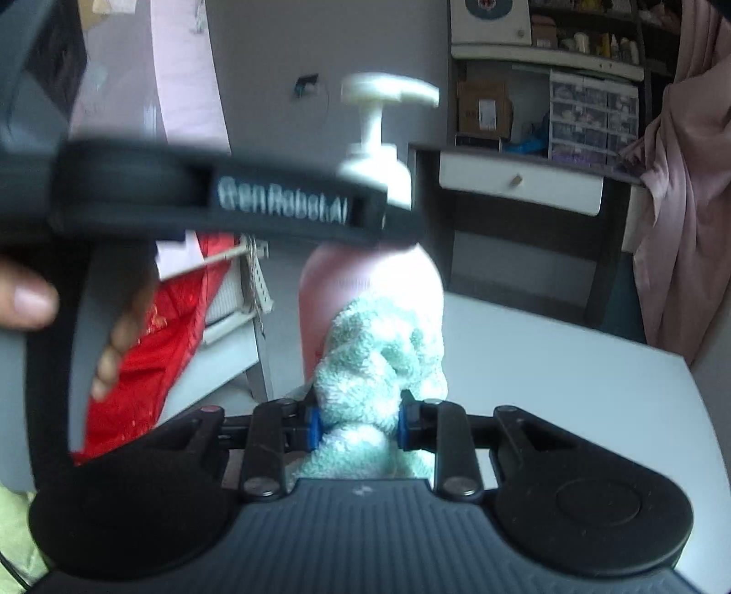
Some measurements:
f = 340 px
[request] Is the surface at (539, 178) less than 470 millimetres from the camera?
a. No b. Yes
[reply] a
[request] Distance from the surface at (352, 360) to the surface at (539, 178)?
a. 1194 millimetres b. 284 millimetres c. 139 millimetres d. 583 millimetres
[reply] a
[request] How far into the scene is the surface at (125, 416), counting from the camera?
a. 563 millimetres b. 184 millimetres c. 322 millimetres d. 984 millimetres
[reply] a
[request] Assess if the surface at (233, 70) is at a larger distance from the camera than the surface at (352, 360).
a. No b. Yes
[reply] b
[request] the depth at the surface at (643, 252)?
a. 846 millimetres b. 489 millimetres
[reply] a
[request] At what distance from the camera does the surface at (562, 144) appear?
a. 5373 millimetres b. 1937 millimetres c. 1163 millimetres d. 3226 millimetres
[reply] c
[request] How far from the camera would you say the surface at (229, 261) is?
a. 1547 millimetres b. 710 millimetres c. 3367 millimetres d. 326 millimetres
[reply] b
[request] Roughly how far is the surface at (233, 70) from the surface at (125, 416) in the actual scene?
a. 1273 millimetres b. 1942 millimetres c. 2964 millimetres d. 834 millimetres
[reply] c
